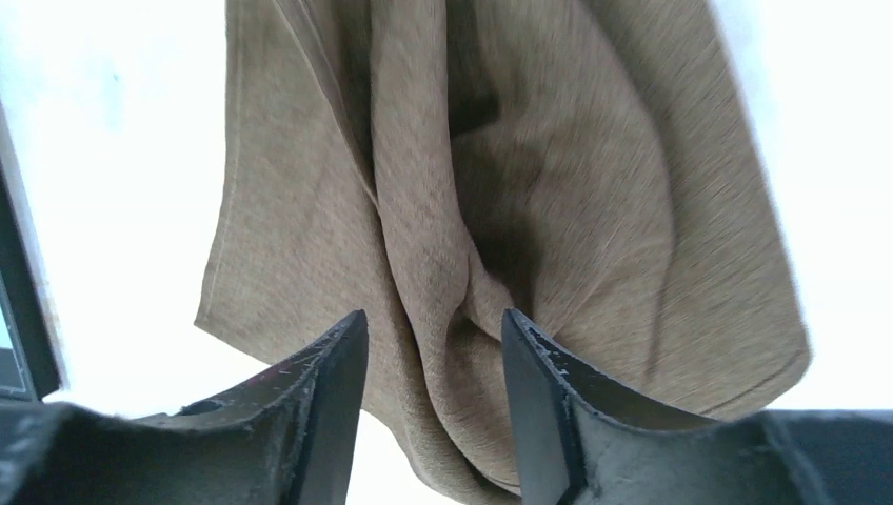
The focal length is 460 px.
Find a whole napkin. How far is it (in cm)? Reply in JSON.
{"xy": [491, 157], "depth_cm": 21.2}
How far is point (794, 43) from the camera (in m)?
0.174
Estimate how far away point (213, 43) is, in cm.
25.6
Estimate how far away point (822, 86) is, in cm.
17.5
